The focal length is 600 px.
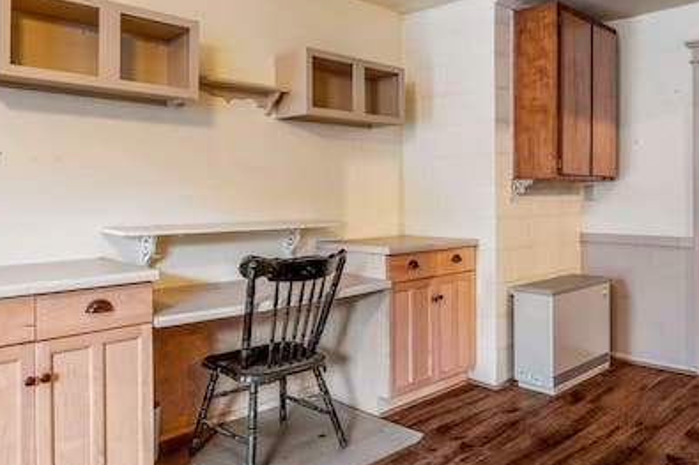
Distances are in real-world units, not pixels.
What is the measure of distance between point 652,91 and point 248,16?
2593mm

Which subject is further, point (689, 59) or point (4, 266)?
point (689, 59)

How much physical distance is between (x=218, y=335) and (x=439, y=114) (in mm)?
1836

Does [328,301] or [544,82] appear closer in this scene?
[328,301]

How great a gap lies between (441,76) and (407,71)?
287 mm

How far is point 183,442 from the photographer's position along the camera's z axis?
9.53 feet

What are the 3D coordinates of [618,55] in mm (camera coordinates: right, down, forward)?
(1831, -1202, 3862)

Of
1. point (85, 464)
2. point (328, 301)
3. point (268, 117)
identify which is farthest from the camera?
point (268, 117)

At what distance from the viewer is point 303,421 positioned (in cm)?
311

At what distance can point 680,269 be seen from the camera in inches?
144

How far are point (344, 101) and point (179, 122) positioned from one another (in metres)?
1.03

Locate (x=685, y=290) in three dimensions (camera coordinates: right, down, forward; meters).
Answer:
(2.12, 0.37, 3.63)

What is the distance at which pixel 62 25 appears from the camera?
99.2 inches

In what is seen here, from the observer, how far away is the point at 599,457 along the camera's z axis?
2579 millimetres

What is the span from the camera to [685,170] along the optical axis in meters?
3.60

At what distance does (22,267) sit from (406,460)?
1707mm

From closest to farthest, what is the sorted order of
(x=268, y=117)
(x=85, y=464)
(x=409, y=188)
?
(x=85, y=464) < (x=268, y=117) < (x=409, y=188)

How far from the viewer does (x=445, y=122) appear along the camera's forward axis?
12.0 feet

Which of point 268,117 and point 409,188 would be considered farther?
point 409,188

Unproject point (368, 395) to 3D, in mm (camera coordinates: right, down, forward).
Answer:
(112, 849, 3229)

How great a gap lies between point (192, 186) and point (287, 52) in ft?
2.95

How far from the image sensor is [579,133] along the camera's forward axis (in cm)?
351

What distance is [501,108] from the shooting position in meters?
3.45
